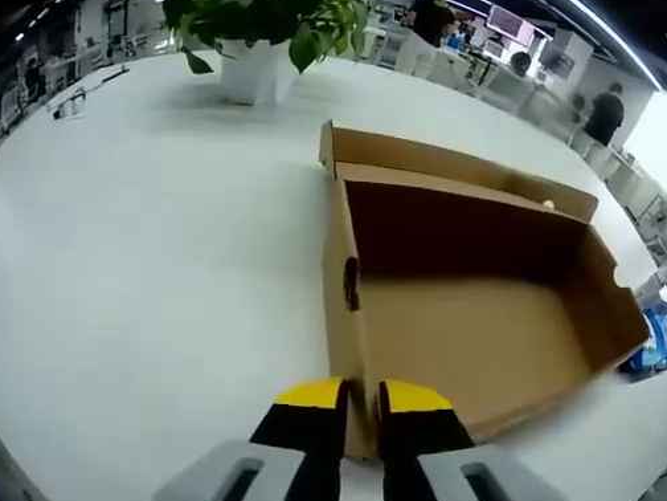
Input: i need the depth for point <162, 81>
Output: 53.2 cm.
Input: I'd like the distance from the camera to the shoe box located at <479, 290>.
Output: 22.5 cm.
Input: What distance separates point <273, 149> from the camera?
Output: 35.4 cm.
